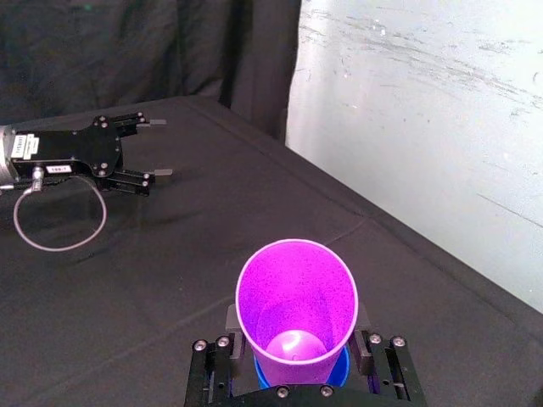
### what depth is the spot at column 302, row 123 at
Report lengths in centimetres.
101.2 cm from the camera.

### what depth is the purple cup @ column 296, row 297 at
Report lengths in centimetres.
18.8 cm from the camera.

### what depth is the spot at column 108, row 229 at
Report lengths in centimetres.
42.8 cm from the camera.

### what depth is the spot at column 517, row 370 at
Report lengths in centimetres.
30.7 cm from the camera.

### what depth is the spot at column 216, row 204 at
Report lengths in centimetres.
48.4 cm from the camera.

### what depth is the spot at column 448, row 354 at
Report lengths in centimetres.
31.6 cm from the camera.

